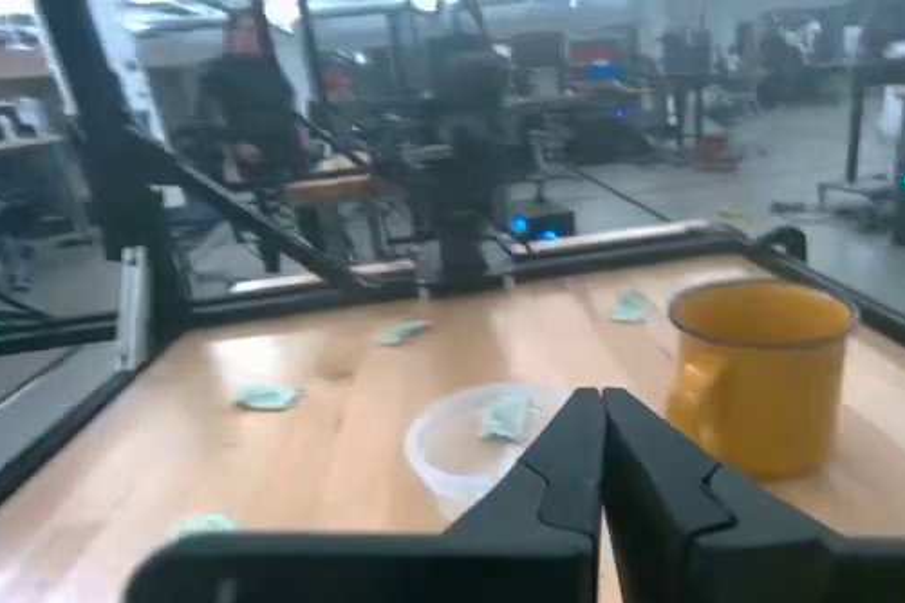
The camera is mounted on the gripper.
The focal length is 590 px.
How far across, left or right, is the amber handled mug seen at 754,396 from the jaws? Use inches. 4.4 in to the right.
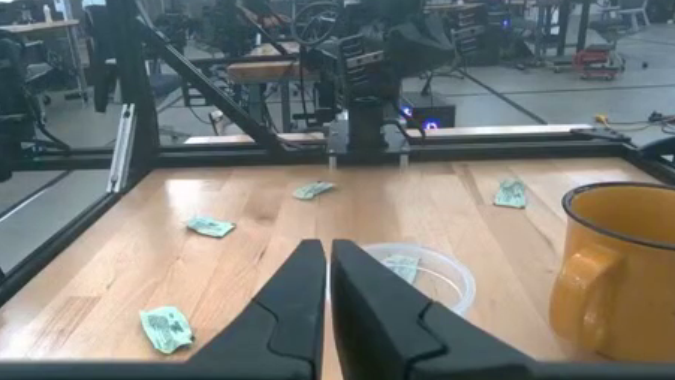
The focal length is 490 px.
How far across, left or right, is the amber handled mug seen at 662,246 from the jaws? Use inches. 8.3 in to the right.
